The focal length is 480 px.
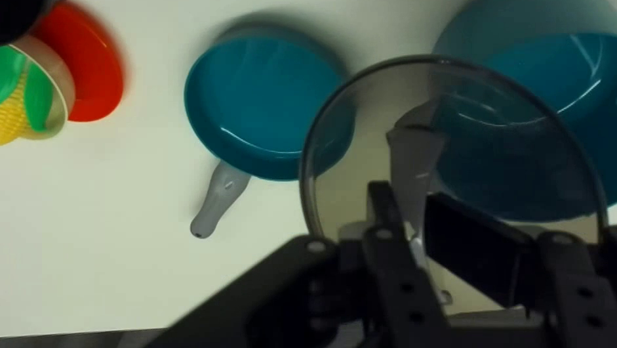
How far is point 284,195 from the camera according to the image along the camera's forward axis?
0.390m

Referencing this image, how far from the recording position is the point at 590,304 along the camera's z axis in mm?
90

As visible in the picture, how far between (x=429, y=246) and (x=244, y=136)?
22.2 centimetres

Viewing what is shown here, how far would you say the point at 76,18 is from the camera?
1.012 feet

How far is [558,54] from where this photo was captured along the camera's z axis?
0.280 metres

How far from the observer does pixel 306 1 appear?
28.3 cm

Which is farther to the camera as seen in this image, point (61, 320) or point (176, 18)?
point (61, 320)

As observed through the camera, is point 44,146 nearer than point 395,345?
No

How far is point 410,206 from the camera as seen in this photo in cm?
15.3

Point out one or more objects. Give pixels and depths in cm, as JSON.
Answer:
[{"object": "red dish", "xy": [85, 61], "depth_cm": 32.9}, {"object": "toy corn", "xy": [3, 114], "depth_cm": 31.3}, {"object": "shallow teal pan", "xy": [269, 94], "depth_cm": 32.8}]

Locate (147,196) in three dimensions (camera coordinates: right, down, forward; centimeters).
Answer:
(-13.9, 1.9, 41.8)

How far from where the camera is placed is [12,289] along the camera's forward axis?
0.545m

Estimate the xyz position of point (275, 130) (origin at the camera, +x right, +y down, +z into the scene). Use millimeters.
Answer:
(-24, -31, 346)

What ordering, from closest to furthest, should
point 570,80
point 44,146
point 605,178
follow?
1. point 605,178
2. point 570,80
3. point 44,146

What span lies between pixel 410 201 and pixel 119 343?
860mm

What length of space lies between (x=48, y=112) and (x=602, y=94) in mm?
358

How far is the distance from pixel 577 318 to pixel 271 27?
245mm

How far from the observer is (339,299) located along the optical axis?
0.404ft
